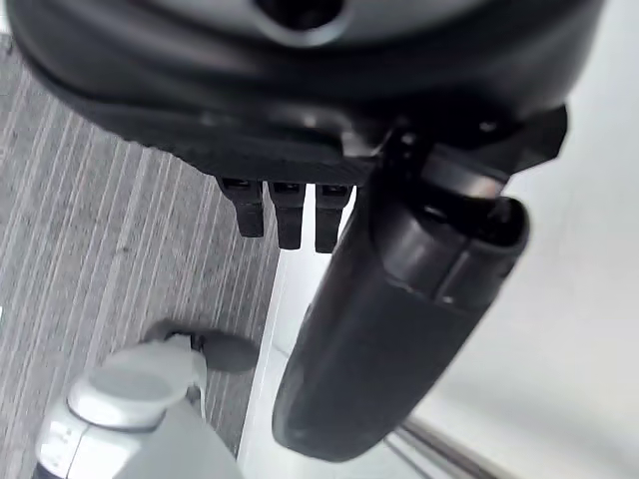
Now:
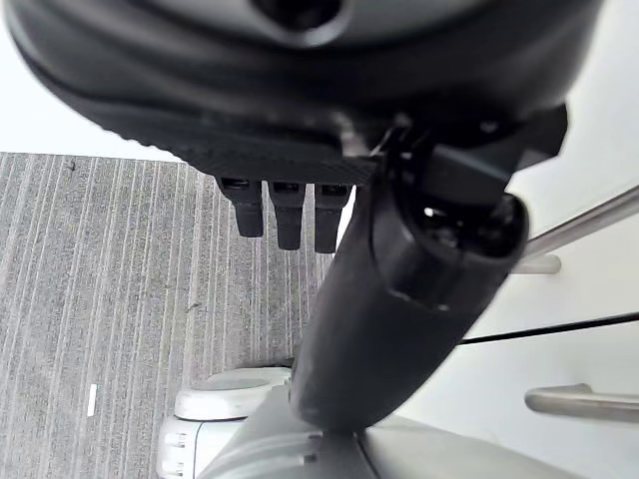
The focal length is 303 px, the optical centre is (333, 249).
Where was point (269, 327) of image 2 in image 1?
[199, 291]
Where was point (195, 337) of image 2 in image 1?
[117, 283]
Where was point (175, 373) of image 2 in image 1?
[89, 315]
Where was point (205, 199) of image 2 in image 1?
hidden
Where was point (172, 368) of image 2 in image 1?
[87, 309]
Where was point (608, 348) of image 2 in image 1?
out of view
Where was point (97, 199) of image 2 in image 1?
[32, 98]
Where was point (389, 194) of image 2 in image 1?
on the gripper
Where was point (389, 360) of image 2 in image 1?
on the gripper
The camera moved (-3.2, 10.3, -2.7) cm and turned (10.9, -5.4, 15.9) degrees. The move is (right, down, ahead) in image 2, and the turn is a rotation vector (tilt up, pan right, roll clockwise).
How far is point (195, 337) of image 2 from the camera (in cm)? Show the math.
In image 1: (117, 283)
Lens distortion: small
With the camera's turn undone = (117, 283) rotated by (-10.9, 5.4, -15.9) degrees = (171, 394)
Parallax in y = 394 - 337 = 57 px
Pixels from centre = 394 - 249 = 145 px
Depth = (focal length · move down - pixels from centre · move ahead) / parallax = (303 · 10.3 - 145 · (-2.7)) / 57 = (3120.9 - (-391.5)) / 57 = 3512.4 / 57 = 61.6 cm
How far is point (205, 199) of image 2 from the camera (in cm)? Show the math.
In image 1: hidden, so can't triangulate
Estimated depth ≈ 74.5 cm
